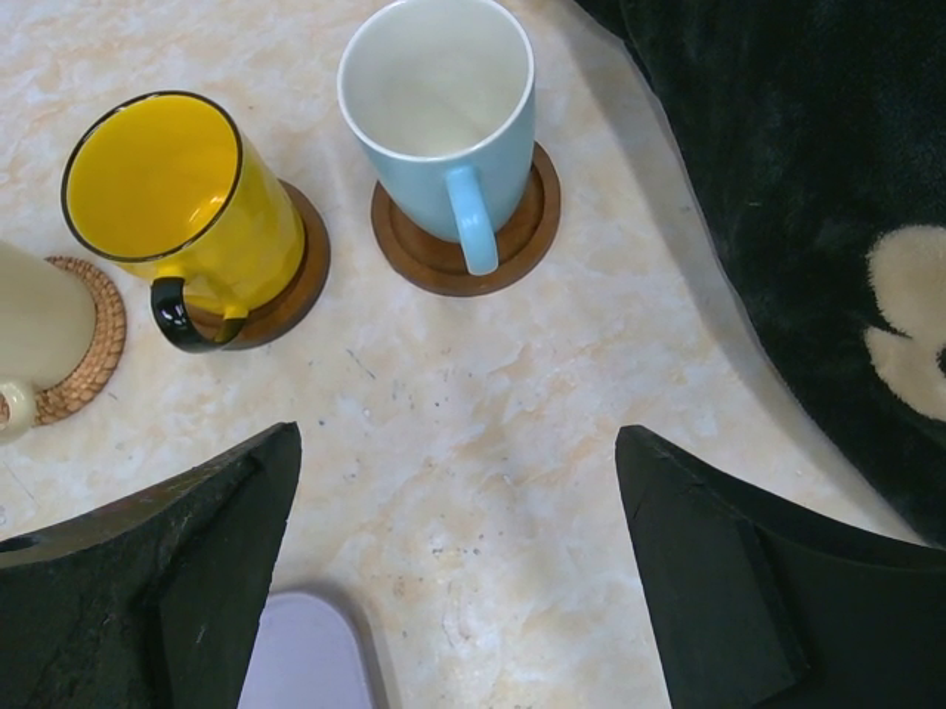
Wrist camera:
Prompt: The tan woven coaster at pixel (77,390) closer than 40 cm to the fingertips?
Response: yes

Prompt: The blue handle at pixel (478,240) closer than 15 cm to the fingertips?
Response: yes

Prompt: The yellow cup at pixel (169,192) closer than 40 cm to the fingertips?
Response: yes

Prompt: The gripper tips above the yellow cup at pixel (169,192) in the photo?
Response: no

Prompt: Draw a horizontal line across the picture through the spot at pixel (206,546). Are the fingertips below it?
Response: no

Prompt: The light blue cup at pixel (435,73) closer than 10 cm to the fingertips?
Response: no

